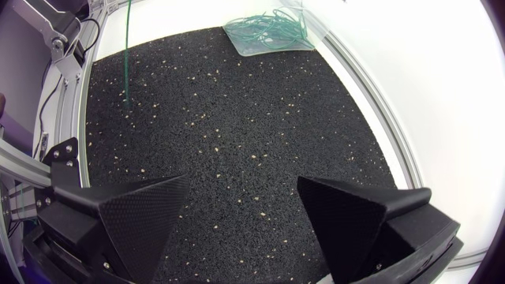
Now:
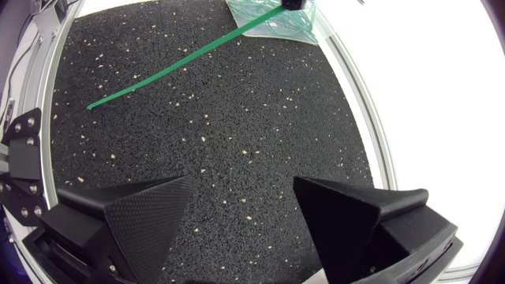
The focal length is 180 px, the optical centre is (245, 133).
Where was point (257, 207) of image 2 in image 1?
[270, 204]
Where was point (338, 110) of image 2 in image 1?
[343, 107]
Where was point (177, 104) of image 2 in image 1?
[192, 123]
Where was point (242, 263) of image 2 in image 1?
[260, 256]
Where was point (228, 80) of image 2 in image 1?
[233, 97]
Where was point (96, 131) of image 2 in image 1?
[127, 152]
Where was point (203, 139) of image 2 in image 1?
[216, 149]
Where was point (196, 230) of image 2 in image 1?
[215, 227]
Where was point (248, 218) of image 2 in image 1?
[262, 214]
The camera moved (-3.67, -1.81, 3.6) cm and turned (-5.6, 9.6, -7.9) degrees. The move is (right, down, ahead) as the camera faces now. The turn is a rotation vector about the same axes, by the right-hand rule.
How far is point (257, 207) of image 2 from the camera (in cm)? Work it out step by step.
In image 1: (270, 204)
Lens distortion: too large to triangulate
Depth ~ 23.1 cm
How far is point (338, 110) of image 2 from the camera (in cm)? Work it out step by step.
In image 1: (343, 107)
Lens distortion: too large to triangulate
Depth ~ 36.0 cm
